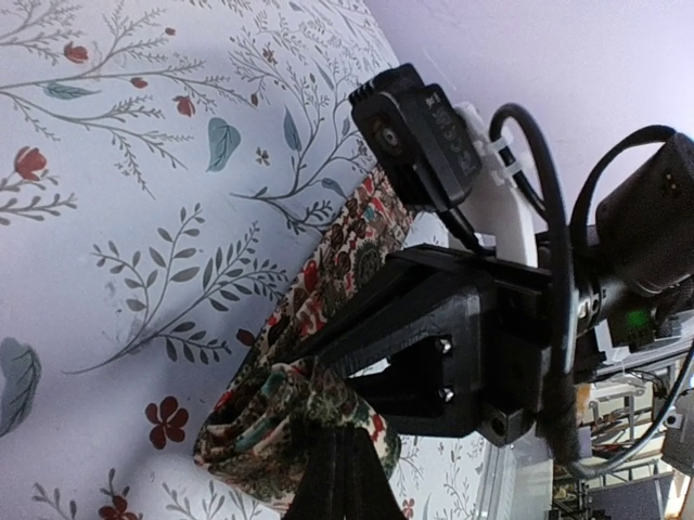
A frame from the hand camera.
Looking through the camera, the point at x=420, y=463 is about 219 millimetres away.
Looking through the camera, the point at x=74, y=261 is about 92 millimetres away.
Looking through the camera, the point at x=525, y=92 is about 514 millimetres away.
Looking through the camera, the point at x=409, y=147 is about 121 millimetres away.
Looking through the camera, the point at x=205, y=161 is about 149 millimetres away.
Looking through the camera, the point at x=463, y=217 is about 142 millimetres away.
